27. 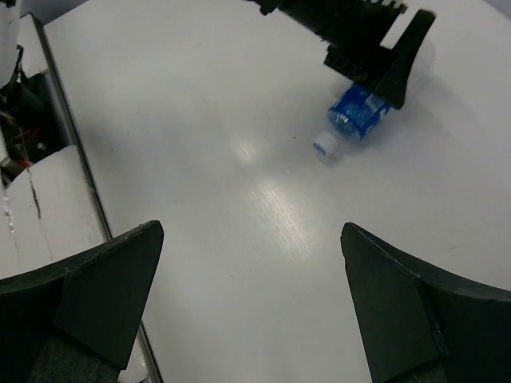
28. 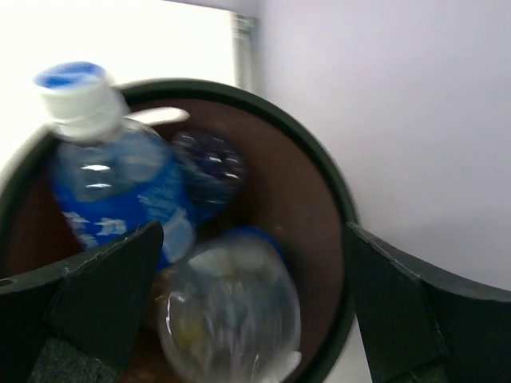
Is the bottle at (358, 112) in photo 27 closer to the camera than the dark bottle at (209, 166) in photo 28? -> No
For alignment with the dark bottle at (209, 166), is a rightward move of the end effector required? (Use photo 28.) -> No
